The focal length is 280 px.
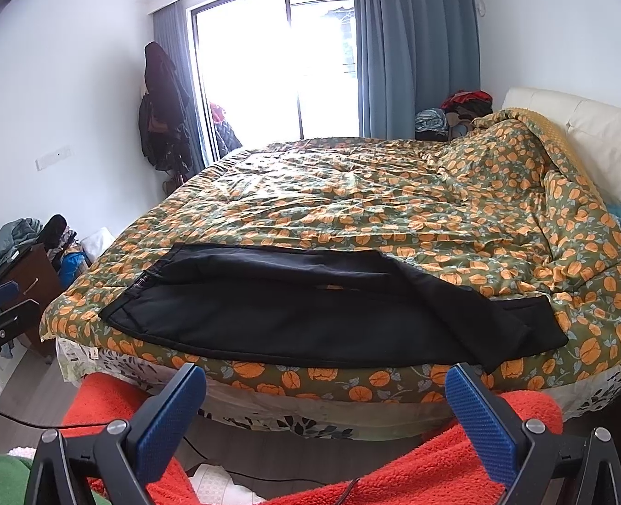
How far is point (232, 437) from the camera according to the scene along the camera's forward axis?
2.364 ft

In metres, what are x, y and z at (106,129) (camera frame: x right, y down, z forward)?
(-1.819, -1.155, 1.868)

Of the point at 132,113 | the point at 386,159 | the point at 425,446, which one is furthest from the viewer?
the point at 132,113

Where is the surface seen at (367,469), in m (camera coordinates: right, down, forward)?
(0.153, 0.593, 0.601)

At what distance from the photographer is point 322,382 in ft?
1.31

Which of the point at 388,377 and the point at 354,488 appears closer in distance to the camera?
the point at 354,488

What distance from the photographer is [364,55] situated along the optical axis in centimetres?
207.8

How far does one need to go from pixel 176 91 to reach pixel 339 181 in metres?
2.19

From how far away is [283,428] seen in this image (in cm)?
51.6

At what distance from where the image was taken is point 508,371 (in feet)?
1.12

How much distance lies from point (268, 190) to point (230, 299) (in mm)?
691

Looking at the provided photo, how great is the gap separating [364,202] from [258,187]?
49.3cm

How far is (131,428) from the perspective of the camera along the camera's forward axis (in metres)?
0.07

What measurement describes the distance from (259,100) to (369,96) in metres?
1.49

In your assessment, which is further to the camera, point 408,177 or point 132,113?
point 132,113

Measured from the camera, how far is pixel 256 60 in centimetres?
279.1

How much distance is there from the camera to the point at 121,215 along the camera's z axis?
7.253 feet

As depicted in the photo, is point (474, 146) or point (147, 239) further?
point (474, 146)

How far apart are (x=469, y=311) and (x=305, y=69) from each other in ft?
10.47

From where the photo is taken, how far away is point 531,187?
832mm

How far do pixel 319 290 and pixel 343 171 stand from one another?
0.90m

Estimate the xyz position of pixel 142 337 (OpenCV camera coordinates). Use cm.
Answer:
(-32.8, 15.4, 45.9)

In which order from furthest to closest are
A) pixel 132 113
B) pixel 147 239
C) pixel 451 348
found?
1. pixel 132 113
2. pixel 147 239
3. pixel 451 348
